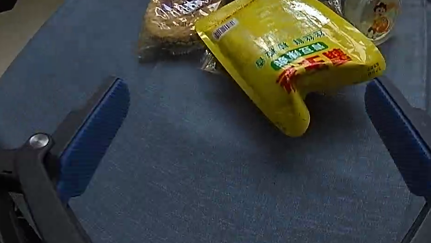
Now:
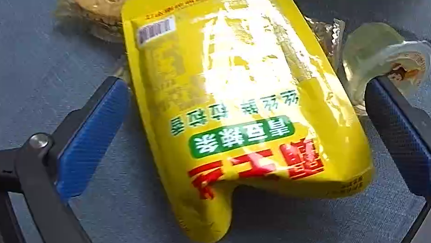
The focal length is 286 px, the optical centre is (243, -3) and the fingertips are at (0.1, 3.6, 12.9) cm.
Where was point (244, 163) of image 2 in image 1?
[306, 62]
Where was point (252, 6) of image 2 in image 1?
out of view
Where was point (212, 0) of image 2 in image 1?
[255, 3]
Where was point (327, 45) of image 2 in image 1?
[333, 8]
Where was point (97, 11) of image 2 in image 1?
[174, 36]
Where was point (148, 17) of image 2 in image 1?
[216, 25]
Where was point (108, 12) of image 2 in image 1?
[182, 34]
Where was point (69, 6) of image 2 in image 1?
[149, 39]
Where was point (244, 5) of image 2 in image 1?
out of view
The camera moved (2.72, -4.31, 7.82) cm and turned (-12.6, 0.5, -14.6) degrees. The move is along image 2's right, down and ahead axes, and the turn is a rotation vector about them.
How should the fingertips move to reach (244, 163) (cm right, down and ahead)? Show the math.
Same point in image 1: (306, 62)
Lens distortion: too large to triangulate
Estimated depth ≈ 8.1 cm
Right of the camera ≈ 0.0 cm
Down from the camera ≈ 5.3 cm
Offset = (right, down, depth) - fingertips = (0.0, 5.3, 8.1) - (0.1, 3.6, 12.9) = (-0.1, 1.7, -4.8) cm
Between the fingers? no
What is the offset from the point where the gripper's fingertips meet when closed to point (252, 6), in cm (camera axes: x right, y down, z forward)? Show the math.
Same point in image 1: out of view, so can't triangulate
Estimated depth ≈ 13.5 cm
Right of the camera = (x - centre x) · depth / focal length = (252 - 243) · 13.5 / 286 = 0.4 cm
Down from the camera = (y - centre y) · depth / focal length = (6 - (-3)) · 13.5 / 286 = 0.4 cm
Offset = (right, down, depth) - fingertips = (0.4, 0.4, 13.5) - (0.1, 3.6, 12.9) = (0.3, -3.2, 0.6) cm
Between the fingers? no
